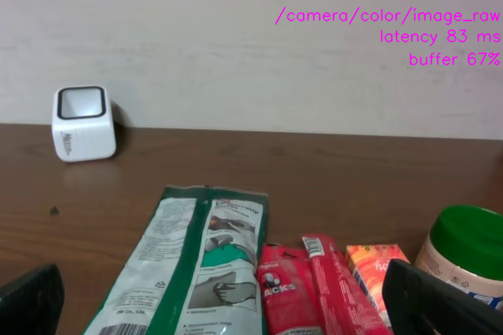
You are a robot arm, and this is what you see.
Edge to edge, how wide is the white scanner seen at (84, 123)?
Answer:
0.089 metres.
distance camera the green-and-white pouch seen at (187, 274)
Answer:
0.267 metres.
